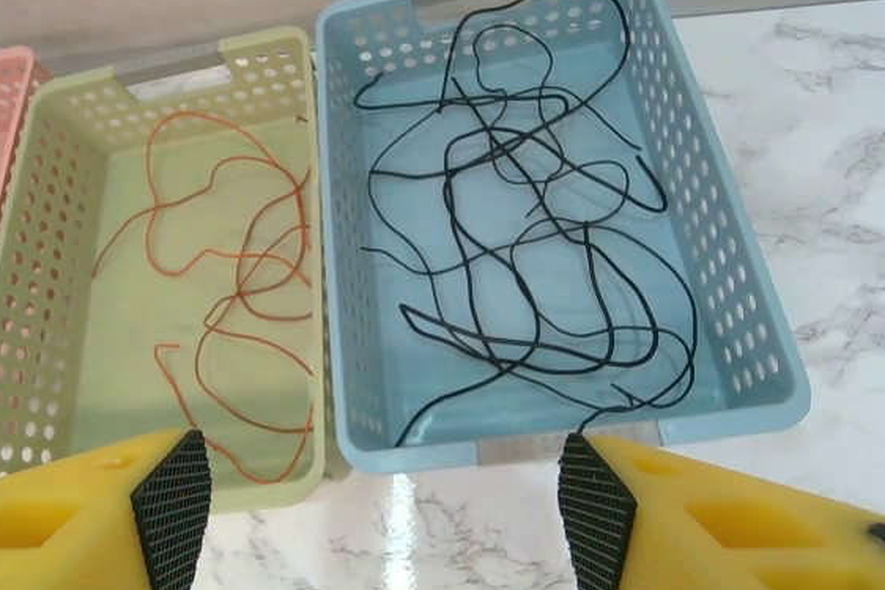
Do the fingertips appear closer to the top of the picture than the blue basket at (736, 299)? no
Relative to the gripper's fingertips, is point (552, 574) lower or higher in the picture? lower
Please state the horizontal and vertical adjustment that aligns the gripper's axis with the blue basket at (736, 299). right 17.6 centimeters / down 9.6 centimeters
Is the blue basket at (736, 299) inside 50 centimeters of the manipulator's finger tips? yes
